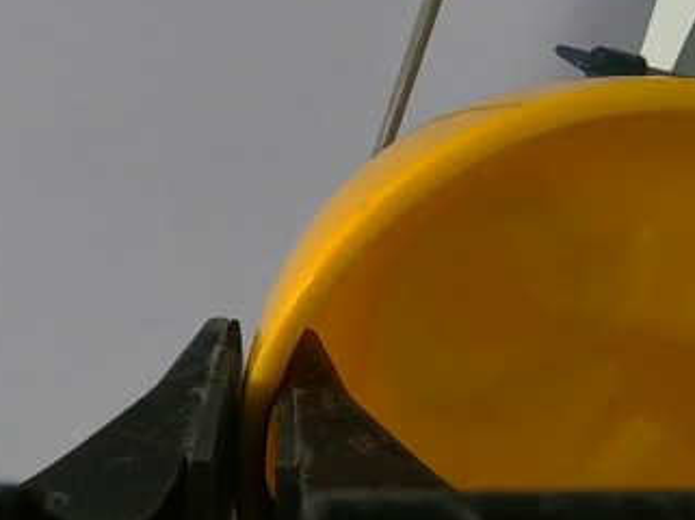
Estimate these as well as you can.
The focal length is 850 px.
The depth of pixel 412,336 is 0.166 m.
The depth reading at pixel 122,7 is 0.323 m.
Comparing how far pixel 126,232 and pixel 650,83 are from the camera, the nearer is pixel 650,83.
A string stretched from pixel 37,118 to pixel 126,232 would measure 0.061 m.
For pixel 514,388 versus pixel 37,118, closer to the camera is pixel 514,388.
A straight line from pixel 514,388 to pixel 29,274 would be 0.246 m long.
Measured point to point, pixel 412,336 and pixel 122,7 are 0.218 m apart.
